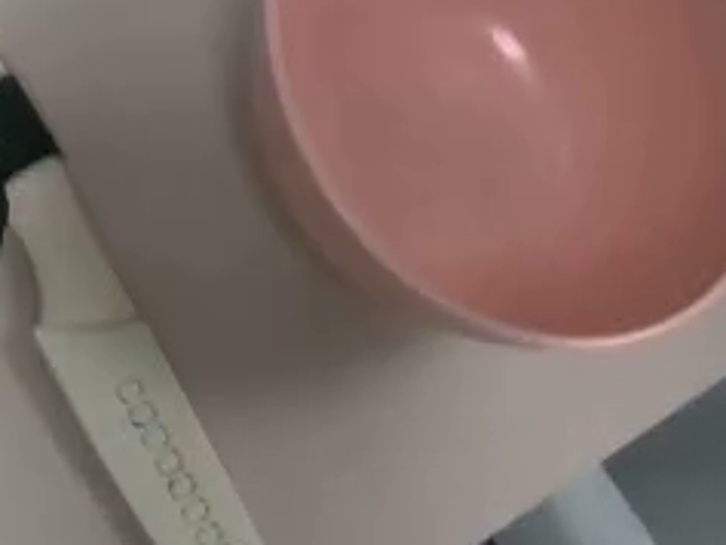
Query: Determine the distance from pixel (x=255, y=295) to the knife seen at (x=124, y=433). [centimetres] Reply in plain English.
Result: I'd say 5.6 centimetres.
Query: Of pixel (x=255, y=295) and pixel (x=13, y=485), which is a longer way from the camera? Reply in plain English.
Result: Looks like pixel (x=255, y=295).
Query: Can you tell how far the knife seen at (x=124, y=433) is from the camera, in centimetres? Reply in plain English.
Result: It's roughly 25.5 centimetres from the lens.
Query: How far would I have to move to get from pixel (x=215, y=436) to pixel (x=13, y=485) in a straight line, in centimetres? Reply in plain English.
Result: Looks like 5.4 centimetres.
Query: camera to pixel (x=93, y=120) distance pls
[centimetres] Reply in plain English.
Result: The camera is 27.9 centimetres from pixel (x=93, y=120).
